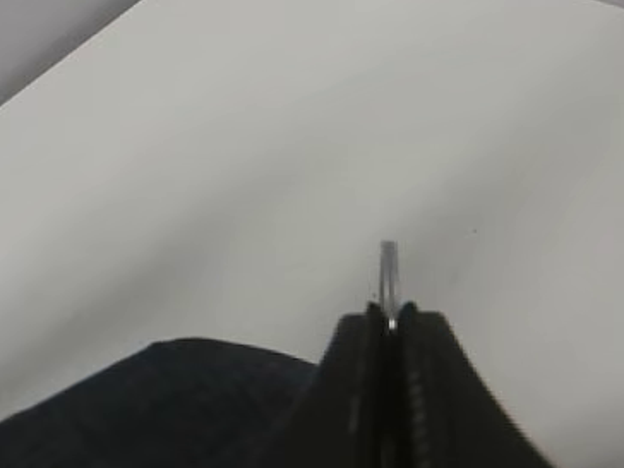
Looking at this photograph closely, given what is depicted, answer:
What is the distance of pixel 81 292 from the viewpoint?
0.504 meters

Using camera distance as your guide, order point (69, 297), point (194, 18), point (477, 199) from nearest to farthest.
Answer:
point (477, 199) → point (69, 297) → point (194, 18)

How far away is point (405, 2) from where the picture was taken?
55.0cm

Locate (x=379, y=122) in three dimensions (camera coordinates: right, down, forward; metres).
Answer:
(0.039, -0.064, 0.480)

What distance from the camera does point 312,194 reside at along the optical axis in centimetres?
46.5

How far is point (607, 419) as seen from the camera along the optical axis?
0.305m

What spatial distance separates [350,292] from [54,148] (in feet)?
1.041

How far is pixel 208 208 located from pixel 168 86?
0.153 m

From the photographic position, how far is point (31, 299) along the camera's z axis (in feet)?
1.710

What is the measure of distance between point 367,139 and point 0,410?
0.794 ft

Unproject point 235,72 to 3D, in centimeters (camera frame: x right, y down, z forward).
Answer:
(-5.3, -11.2, 58.8)

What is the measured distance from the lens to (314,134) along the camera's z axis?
0.500 metres

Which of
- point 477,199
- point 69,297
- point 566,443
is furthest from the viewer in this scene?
point 69,297

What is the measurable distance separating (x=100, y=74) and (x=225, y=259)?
282 millimetres

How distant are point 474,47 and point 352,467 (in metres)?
0.437

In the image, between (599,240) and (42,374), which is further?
(42,374)

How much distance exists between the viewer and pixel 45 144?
640mm

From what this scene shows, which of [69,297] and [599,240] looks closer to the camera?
[599,240]

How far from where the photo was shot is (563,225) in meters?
0.372

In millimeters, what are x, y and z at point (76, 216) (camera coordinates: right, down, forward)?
(-149, -12, 558)

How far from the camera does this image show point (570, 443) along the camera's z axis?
1.003 ft

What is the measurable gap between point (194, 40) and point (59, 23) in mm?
146
